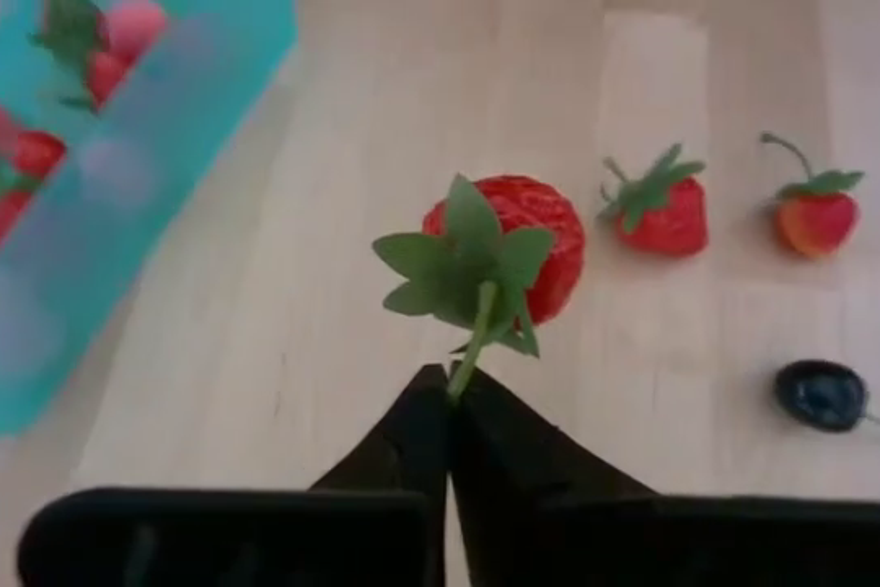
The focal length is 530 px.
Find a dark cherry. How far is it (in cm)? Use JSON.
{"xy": [818, 388], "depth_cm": 17.8}
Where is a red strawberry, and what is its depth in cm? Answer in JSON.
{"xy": [655, 209], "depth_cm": 19.4}
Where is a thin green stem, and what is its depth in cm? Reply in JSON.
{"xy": [489, 291], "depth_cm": 10.0}
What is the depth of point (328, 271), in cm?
22.6
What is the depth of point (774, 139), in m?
0.225
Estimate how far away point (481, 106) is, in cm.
24.5
